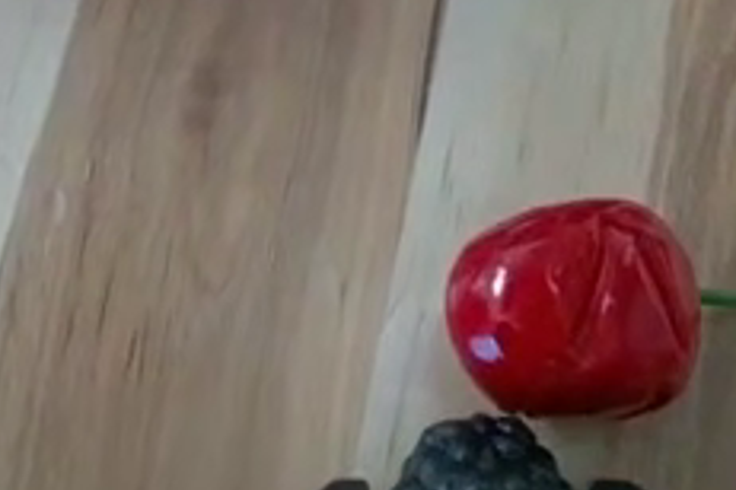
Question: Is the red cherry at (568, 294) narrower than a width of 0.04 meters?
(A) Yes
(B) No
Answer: A

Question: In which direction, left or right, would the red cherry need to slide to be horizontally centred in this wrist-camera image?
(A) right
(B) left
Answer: B

